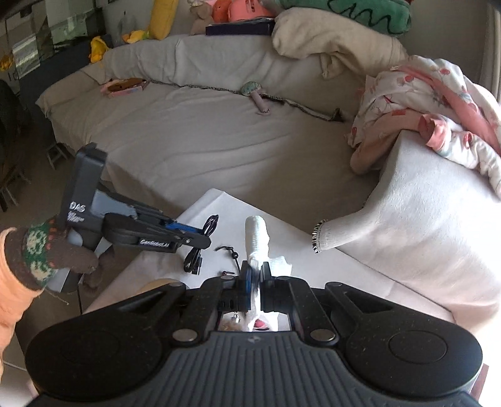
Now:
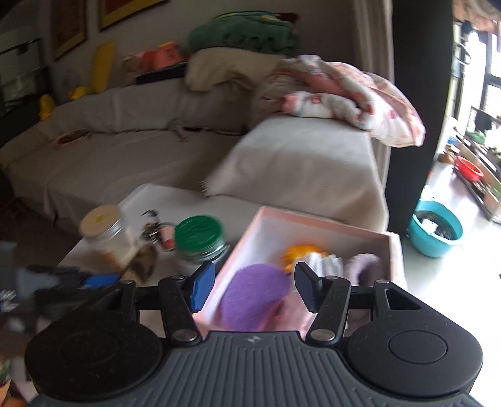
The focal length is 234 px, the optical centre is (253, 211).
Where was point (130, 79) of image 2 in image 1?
[198, 27]
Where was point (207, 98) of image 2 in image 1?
[296, 67]
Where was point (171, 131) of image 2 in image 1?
[246, 97]
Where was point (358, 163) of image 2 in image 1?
out of view
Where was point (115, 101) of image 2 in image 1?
[178, 50]
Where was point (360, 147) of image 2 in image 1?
out of view
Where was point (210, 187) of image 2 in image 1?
[325, 243]
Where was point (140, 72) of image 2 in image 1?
[211, 21]
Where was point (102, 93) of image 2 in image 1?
[163, 39]
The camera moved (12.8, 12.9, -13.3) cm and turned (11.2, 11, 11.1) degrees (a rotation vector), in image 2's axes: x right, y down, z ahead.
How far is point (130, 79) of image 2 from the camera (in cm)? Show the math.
In image 1: (198, 27)
Lens distortion: too large to triangulate
Depth by eye ≈ 108.4 cm
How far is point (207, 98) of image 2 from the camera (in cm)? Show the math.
In image 1: (296, 67)
Lens distortion: too large to triangulate
Depth by eye ≈ 95.0 cm
